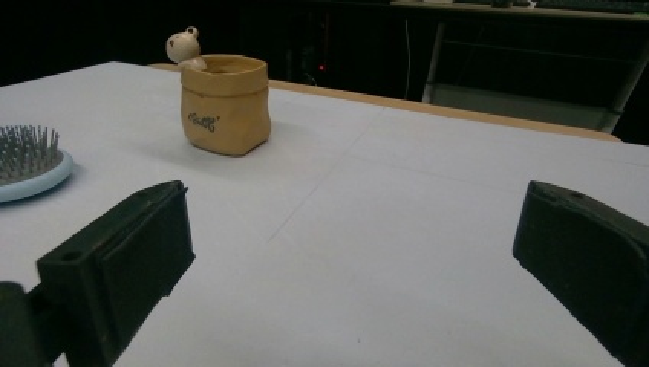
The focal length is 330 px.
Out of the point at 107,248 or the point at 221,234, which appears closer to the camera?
the point at 107,248

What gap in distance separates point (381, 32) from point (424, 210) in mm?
1590

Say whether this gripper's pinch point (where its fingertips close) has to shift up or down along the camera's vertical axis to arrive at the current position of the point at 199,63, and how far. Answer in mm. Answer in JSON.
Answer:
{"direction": "up", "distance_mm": 111}

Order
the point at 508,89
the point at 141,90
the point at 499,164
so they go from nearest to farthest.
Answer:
the point at 499,164 < the point at 141,90 < the point at 508,89

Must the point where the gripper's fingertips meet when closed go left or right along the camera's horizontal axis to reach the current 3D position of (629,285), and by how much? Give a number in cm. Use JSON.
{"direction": "right", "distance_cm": 4.7}

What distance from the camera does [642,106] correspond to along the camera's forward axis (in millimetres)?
1295

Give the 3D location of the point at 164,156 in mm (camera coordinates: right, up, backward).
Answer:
(-148, 25, -309)

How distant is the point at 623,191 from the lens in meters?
0.274

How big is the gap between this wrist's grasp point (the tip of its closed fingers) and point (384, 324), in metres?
0.087

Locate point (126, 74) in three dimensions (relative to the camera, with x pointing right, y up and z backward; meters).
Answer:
(-0.319, 0.177, -0.533)

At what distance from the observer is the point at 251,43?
1441 mm

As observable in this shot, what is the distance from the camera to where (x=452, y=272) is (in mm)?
196

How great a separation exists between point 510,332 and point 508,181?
15.7 centimetres

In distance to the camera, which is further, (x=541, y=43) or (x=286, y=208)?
(x=541, y=43)

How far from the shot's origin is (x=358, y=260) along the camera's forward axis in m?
0.203

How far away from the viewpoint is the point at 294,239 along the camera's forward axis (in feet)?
0.717

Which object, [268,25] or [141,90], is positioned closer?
[141,90]

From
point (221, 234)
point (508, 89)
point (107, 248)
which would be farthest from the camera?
point (508, 89)

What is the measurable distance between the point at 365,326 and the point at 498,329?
2.63 inches

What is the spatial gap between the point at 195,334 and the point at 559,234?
0.156 meters

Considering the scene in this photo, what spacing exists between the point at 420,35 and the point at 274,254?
1625 mm

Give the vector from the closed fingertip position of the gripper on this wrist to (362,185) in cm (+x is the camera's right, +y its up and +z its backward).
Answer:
(2.2, 0.5, -16.1)

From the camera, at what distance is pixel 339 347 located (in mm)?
156

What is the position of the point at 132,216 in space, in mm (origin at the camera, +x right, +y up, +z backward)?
(-41, -7, -70)

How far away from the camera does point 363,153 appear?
323 mm

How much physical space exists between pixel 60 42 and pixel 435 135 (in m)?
1.368

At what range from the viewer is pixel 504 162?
0.312m
